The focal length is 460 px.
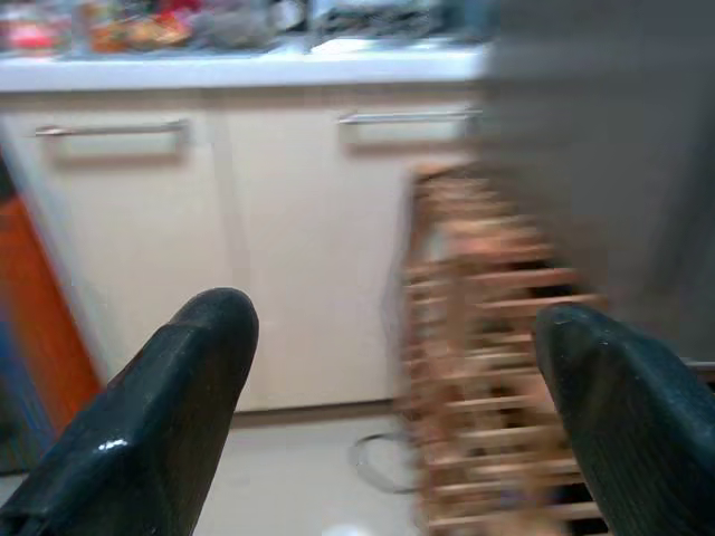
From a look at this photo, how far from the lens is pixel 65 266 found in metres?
0.79

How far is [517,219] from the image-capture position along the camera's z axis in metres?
0.50

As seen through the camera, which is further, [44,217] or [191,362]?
[44,217]

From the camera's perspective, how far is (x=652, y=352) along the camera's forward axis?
7.2 cm

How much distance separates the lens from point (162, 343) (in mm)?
74

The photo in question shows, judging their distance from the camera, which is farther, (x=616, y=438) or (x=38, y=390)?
(x=38, y=390)

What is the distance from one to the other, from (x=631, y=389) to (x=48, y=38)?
34.10 inches

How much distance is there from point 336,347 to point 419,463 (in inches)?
11.53

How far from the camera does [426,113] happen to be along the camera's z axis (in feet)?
2.25

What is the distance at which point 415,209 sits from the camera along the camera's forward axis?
74.2 cm

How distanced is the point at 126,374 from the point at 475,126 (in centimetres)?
64.2

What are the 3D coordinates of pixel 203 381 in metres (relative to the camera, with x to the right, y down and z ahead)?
(-0.025, 0.018, 0.074)

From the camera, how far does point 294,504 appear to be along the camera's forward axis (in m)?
0.89

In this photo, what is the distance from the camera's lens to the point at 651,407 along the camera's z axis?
66mm

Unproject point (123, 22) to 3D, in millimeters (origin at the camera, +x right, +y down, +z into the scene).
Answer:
(-346, -359, 662)

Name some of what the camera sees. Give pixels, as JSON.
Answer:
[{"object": "wooden rack", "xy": [492, 347]}]

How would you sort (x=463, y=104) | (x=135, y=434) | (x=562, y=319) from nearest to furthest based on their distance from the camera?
1. (x=135, y=434)
2. (x=562, y=319)
3. (x=463, y=104)

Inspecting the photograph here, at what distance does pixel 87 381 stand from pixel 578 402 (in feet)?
3.34
